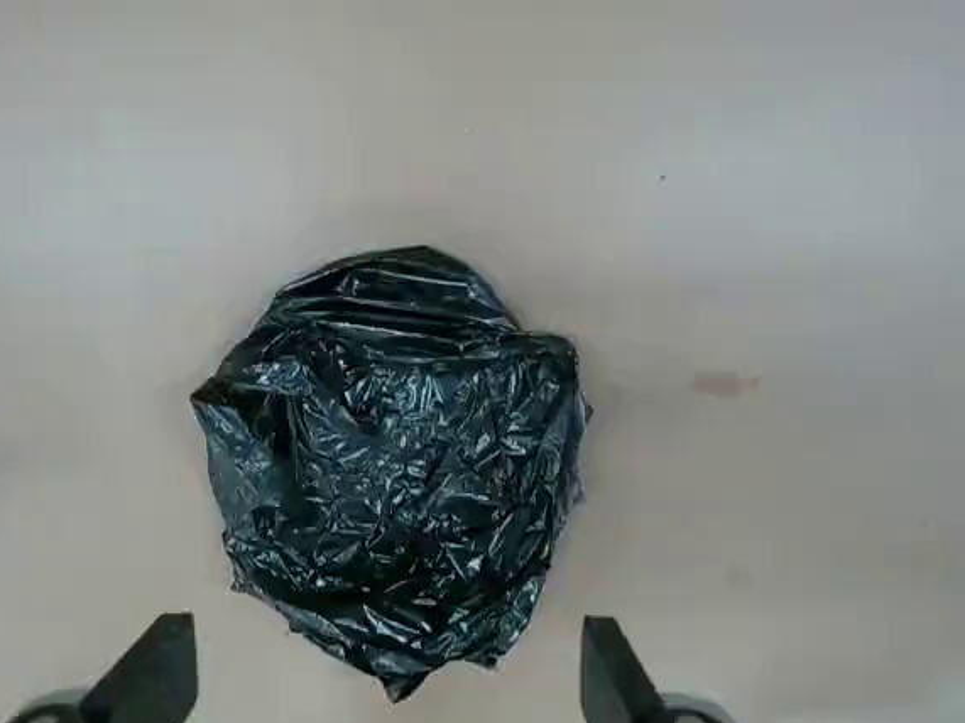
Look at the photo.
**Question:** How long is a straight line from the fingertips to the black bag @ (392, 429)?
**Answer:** From the fingertips, the distance to the black bag comes to 17.0 in.

